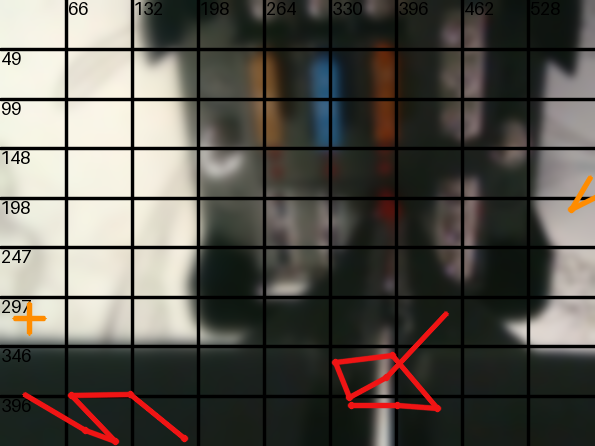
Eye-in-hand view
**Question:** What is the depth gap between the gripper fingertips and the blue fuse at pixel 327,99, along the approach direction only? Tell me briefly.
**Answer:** About 1.4 centimeters along the axis.

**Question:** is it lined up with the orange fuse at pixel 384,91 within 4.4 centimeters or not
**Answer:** yep

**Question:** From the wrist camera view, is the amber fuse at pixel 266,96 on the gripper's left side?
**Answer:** yep

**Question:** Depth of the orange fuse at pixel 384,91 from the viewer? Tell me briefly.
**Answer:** Roughly 13.8 centimeters from the viewpoint.

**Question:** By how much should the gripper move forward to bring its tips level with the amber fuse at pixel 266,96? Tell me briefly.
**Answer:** About 1.6 centimeters.

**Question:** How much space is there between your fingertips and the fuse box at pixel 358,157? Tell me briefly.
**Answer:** roughly 1.7 centimeters

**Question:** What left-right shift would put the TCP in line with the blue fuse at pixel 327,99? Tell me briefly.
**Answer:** Close to 0.9 centimeters left.

